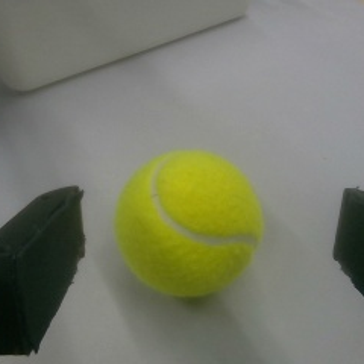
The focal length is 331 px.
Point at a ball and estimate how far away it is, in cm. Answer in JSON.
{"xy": [188, 222], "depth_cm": 12.3}
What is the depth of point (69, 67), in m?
0.285
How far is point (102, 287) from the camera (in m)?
0.174
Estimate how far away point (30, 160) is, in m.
0.234
